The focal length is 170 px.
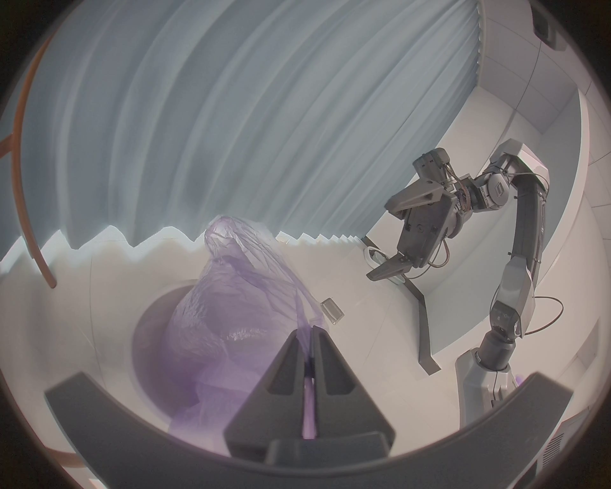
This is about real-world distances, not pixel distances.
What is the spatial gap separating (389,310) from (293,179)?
1.09 metres

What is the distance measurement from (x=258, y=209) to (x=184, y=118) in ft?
1.39

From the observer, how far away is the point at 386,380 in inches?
22.11

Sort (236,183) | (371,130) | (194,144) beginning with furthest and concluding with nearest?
(371,130) → (236,183) → (194,144)

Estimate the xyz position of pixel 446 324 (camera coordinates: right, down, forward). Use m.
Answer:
(0.997, 0.562, 0.863)

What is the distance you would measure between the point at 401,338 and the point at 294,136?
1.23m

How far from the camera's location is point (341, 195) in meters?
1.00

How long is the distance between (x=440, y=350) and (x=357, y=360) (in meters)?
0.62

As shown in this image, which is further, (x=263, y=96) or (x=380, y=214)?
(x=380, y=214)

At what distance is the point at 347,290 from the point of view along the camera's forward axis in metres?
0.98

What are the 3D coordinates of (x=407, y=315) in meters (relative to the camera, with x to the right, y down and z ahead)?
(0.852, 0.585, 1.182)

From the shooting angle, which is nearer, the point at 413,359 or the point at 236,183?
the point at 236,183

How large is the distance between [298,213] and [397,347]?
974mm

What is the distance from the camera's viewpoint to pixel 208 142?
1.269ft

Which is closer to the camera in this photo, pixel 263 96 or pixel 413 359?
pixel 263 96

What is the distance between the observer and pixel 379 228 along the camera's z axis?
6.282ft

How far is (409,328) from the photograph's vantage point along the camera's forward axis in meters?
1.04

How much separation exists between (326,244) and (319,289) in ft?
1.80

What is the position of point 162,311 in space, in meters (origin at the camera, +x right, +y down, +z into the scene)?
(-0.215, 0.100, 0.190)

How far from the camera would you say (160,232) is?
492 millimetres

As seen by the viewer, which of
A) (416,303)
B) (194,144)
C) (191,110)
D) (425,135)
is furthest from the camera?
(416,303)

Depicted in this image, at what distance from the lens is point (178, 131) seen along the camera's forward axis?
30.3cm

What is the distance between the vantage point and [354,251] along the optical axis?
1590 millimetres
